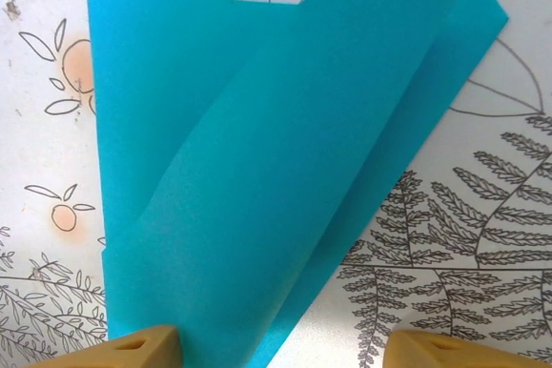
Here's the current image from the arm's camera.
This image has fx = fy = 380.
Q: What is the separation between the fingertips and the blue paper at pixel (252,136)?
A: 2.1 inches
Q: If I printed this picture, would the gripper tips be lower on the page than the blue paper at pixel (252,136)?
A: yes
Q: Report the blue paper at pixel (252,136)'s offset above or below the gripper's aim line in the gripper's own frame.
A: 2.0 inches up
